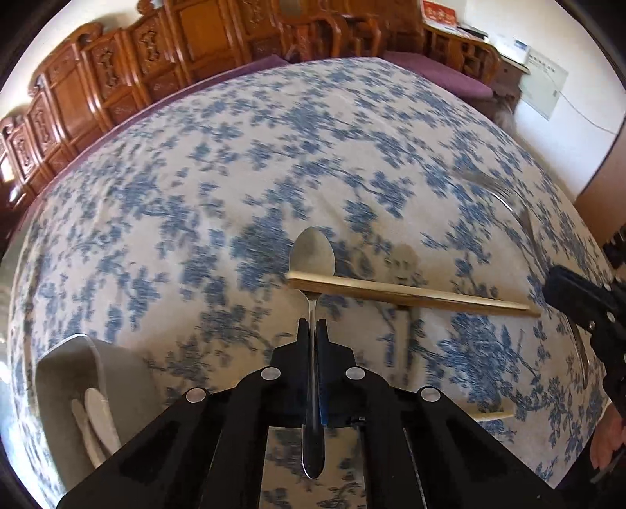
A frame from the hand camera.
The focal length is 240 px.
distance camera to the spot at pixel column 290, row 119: 0.260 m
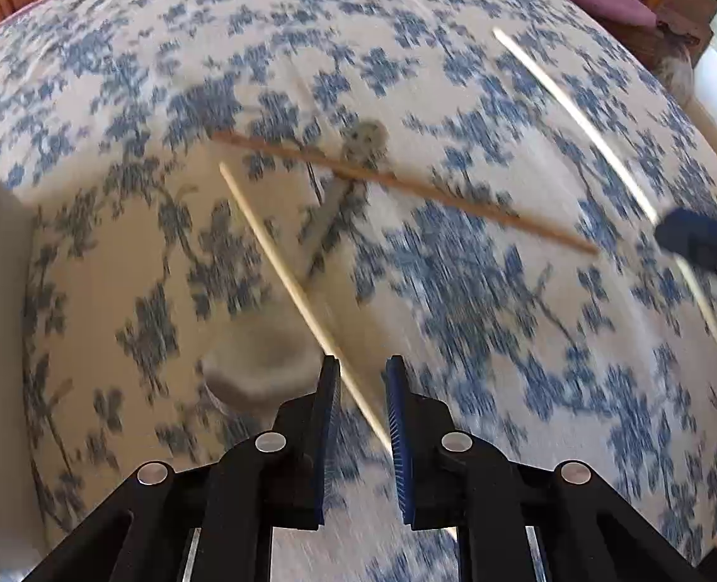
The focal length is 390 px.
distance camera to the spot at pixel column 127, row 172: 0.179 m
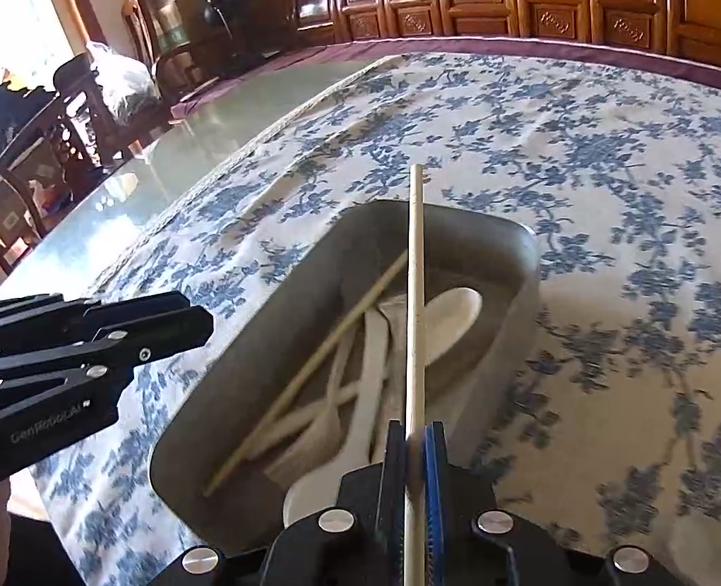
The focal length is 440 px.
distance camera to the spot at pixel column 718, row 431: 0.151 m
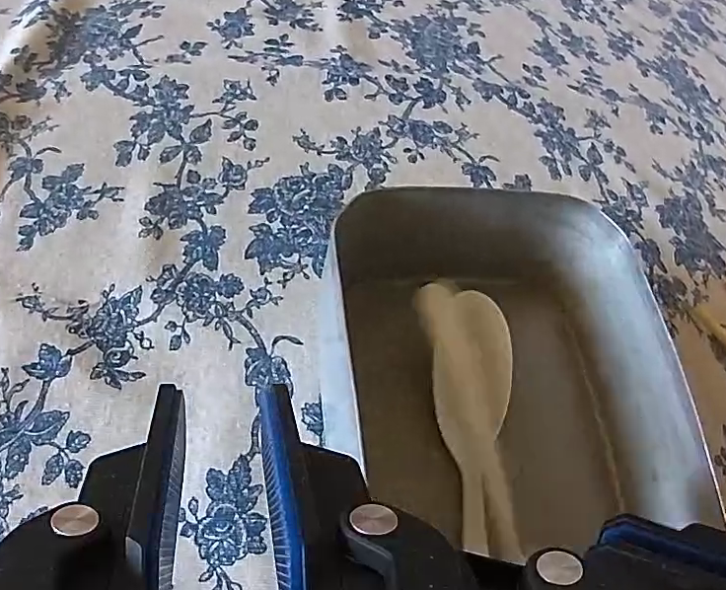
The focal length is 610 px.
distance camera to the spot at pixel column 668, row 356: 0.198 m
